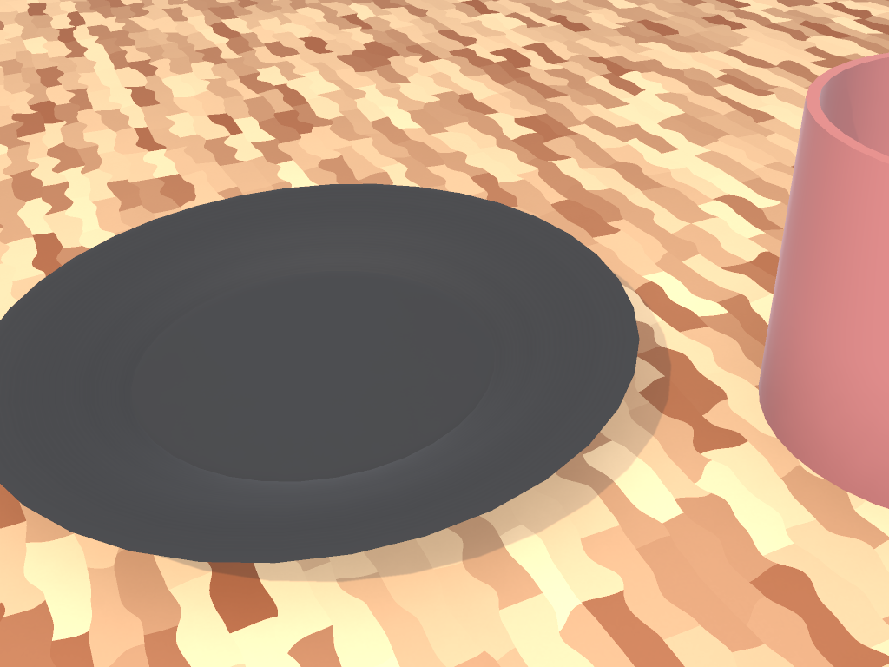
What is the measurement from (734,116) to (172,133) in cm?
25.3

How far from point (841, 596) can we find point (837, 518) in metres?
0.03

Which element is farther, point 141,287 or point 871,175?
point 141,287

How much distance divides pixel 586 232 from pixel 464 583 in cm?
17.2

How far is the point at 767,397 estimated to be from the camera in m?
0.27

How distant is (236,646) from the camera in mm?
218

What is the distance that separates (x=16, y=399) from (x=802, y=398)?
0.669ft

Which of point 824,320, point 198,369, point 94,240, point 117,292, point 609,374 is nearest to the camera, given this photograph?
point 824,320

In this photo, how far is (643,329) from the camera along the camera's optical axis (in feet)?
1.03

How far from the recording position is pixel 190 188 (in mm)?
412

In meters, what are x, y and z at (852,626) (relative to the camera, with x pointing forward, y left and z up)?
(0.216, -0.087, -0.062)

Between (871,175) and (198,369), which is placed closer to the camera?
(871,175)

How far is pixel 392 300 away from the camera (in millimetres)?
326

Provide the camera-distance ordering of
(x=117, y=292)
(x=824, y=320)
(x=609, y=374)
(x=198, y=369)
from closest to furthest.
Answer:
1. (x=824, y=320)
2. (x=609, y=374)
3. (x=198, y=369)
4. (x=117, y=292)

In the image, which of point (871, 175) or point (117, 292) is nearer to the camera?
point (871, 175)

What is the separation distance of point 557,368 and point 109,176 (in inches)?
9.32

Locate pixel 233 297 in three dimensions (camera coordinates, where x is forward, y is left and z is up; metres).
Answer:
(0.331, 0.069, 0.012)

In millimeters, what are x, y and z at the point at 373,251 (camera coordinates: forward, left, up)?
(346, 24, 28)

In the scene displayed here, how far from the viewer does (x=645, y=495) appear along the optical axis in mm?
252

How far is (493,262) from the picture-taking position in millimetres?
330

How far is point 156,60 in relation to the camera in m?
0.55

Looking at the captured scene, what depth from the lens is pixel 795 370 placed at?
25.3 centimetres

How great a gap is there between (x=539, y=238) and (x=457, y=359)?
59 millimetres
